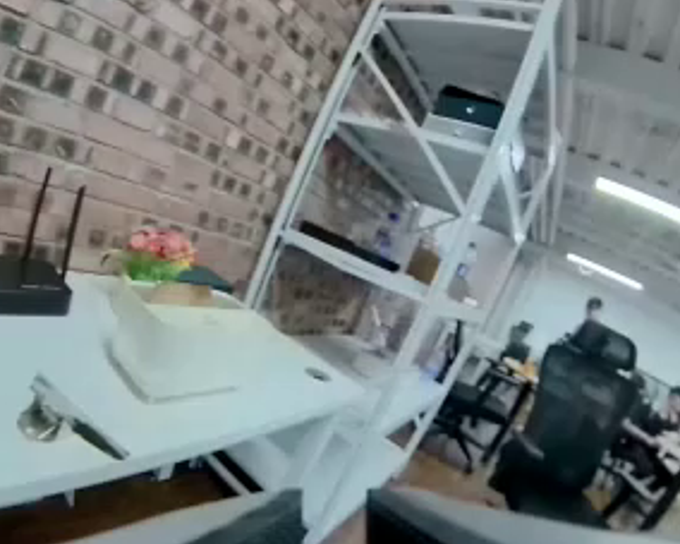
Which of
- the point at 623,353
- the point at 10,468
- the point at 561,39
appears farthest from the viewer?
the point at 561,39

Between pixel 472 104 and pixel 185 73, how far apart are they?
0.756 metres

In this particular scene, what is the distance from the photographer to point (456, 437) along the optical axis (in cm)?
224.1

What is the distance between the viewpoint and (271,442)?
4.098 feet

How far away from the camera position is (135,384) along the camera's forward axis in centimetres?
44.7

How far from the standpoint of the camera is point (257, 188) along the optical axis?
1083 mm

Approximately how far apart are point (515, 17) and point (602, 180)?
196.4 cm

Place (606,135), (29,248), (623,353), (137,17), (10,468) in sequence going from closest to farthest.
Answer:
(10,468), (29,248), (137,17), (623,353), (606,135)

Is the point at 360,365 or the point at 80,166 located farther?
the point at 360,365

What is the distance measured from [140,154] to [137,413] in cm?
62.3

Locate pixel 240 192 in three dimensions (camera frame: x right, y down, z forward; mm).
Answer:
(-290, -238, 1041)

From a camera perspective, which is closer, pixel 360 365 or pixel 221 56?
pixel 221 56

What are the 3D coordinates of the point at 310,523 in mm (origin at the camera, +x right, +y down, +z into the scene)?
(-81, 750, 923)

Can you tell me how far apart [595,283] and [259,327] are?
538.8 cm

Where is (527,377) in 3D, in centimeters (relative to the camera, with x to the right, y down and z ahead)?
(141.1, 75.6, 247.5)

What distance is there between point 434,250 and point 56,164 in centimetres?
107.7

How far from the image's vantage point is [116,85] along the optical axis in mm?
657

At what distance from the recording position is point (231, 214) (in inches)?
41.01

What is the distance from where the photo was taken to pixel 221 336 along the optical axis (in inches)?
18.32

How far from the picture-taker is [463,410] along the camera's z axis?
2213 mm

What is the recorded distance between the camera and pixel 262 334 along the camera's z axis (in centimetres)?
54.6

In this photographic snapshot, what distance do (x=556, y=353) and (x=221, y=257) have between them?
142.5 centimetres

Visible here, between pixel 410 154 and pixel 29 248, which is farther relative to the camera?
pixel 410 154
